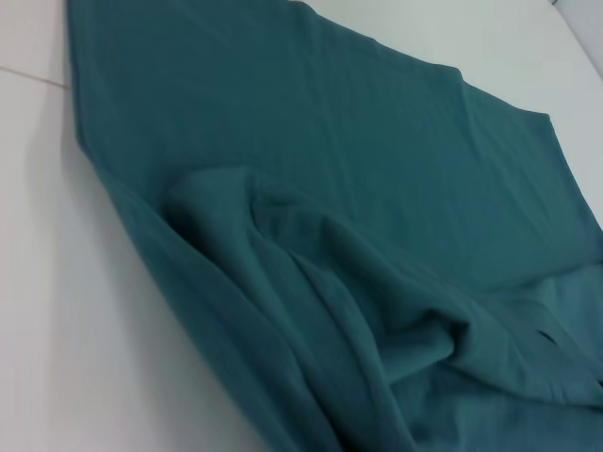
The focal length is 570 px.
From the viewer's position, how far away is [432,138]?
0.484 meters

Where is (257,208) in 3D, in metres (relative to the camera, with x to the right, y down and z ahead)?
(-0.021, -0.012, 0.320)

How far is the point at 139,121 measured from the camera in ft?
1.001

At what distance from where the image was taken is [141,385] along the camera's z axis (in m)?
0.229

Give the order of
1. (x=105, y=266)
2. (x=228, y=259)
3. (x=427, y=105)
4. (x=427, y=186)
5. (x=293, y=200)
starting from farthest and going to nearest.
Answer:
(x=427, y=105)
(x=427, y=186)
(x=293, y=200)
(x=228, y=259)
(x=105, y=266)

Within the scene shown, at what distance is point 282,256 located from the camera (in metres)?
0.309

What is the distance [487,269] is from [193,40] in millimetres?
260

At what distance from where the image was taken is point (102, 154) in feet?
0.915

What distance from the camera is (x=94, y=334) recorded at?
9.03 inches

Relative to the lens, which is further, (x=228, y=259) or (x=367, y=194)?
(x=367, y=194)

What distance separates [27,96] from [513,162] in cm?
43.2

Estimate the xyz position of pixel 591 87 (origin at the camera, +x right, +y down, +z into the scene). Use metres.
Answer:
(0.429, -0.207, 0.839)

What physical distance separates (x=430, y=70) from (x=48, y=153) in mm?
397

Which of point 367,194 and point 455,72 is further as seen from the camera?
point 455,72

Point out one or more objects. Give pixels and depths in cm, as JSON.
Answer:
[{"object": "shirt", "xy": [377, 141], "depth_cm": 43.1}]

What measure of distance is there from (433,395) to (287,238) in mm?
118

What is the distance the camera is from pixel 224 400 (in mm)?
245

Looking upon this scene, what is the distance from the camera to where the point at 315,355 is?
0.920ft
